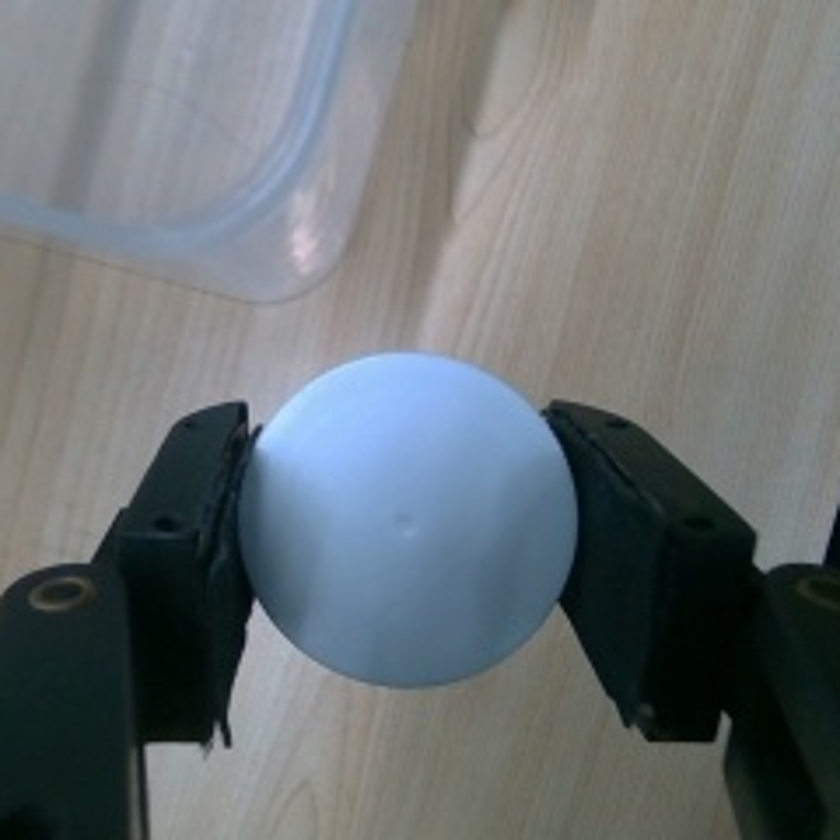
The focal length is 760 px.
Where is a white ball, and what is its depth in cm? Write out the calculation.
Pixel: (407, 491)
Endpoints: (243, 519), (575, 519)
Size in the image = 575 - 243 = 332 px
True size ≈ 3.8 cm
Distance from the camera = focal length × true size / size in the image = 760 × 3.8 / 332 = 8.7 cm
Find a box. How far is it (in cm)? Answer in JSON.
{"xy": [152, 131], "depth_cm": 25.2}
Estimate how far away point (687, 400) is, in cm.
22.5
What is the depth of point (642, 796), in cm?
22.4
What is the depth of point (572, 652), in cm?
22.8
